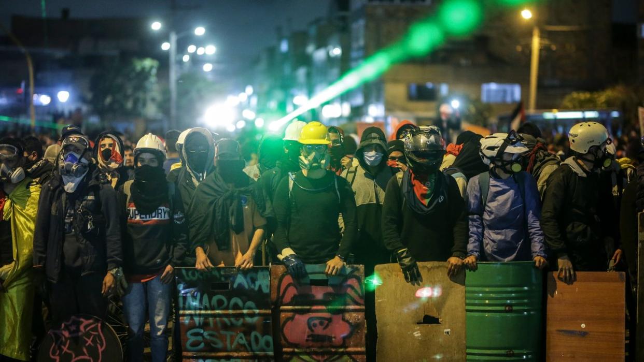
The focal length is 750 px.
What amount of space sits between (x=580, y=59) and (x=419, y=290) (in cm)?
5983

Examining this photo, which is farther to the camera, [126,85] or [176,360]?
[126,85]

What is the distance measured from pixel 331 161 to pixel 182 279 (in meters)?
2.63

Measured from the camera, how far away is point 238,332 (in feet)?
22.5

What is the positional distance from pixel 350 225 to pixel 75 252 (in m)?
2.51

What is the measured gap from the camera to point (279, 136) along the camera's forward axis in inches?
371

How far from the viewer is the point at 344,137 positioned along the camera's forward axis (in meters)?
10.7

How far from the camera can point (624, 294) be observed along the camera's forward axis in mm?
6828

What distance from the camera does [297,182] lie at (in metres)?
7.09

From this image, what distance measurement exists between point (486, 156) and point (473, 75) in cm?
5437

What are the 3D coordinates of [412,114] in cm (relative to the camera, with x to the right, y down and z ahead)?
(674, -498, 5609)

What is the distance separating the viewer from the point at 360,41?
61.4 meters

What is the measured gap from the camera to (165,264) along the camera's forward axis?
6965 mm

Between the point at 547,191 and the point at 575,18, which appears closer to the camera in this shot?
the point at 547,191

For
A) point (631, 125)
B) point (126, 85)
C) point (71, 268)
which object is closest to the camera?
point (71, 268)

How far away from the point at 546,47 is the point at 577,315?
5734cm

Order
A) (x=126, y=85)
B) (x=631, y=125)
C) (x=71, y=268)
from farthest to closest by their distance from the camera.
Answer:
(x=126, y=85), (x=631, y=125), (x=71, y=268)

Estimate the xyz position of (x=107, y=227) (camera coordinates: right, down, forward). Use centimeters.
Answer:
(-195, 42, 684)

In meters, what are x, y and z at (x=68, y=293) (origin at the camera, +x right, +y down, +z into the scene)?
(-2.33, 1.03, 6.91)

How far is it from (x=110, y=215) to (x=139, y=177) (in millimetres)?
433

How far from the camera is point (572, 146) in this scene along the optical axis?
7398 mm

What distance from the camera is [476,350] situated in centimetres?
687

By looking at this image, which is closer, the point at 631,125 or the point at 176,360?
the point at 176,360
